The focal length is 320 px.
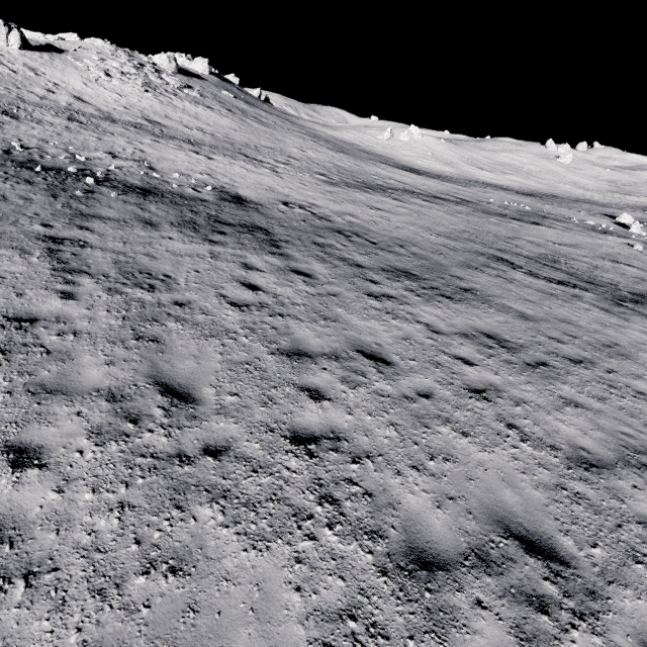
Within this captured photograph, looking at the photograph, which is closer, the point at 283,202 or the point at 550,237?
the point at 283,202

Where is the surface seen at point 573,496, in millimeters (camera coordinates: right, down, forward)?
(4039, 2799, 5223)

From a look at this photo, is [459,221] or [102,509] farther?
[459,221]

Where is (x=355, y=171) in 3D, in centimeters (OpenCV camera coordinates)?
(310, -1481, 3150)

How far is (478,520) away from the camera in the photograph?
4582mm

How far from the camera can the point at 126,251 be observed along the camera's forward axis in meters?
9.26

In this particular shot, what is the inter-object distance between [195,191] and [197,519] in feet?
50.7

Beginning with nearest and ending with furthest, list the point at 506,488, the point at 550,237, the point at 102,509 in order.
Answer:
1. the point at 102,509
2. the point at 506,488
3. the point at 550,237

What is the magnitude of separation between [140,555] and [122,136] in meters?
27.2

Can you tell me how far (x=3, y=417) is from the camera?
14.8 feet

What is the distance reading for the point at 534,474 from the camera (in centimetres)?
544

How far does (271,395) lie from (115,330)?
346 cm

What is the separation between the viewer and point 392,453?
525cm

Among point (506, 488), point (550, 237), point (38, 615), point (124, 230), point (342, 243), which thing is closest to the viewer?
point (38, 615)

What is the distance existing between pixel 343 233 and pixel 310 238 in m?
2.11

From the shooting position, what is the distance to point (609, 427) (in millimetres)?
6863

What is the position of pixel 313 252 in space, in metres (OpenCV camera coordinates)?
(-0.36, -2.65, 12.05)

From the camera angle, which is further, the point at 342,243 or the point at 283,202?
the point at 283,202

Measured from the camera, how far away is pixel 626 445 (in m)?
6.49

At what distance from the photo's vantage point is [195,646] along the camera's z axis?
119 inches

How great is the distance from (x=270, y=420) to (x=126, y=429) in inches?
82.0

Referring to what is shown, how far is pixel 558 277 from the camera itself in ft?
50.3

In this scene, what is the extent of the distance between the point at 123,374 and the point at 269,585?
13.1ft
